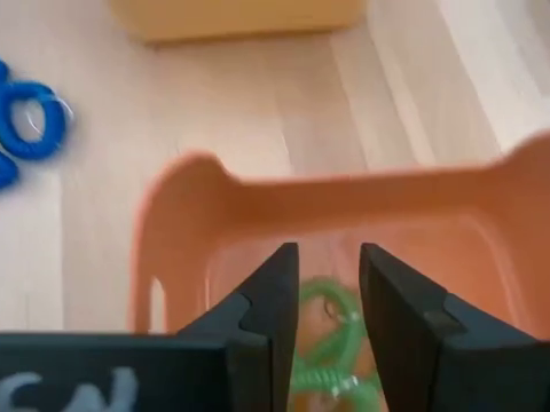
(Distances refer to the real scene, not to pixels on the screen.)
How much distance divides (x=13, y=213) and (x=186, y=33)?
6.24 inches

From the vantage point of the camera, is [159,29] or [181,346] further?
[159,29]

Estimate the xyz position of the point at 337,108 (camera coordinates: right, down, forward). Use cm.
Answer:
(4.5, -7.0, 26.5)

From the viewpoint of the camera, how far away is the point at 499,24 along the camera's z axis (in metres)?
0.31

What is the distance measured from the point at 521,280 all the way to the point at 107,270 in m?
0.24

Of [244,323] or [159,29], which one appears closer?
[244,323]

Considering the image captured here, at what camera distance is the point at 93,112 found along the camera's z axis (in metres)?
0.26

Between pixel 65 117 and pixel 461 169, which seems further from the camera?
pixel 65 117

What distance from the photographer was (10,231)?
22.5cm

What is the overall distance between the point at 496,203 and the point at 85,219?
24.7cm

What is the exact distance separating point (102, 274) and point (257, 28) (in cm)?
19.1

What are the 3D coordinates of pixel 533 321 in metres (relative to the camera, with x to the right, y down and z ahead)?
(0.149, 0.066, 0.205)

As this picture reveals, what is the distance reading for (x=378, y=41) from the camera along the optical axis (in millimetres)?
290

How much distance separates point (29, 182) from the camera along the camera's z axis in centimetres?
23.7

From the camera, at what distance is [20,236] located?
225 millimetres

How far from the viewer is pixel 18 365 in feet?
0.12

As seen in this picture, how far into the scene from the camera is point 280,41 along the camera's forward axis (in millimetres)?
282

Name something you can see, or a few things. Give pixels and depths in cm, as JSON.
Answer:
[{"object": "orange bin", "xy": [386, 229], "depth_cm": 22.7}]
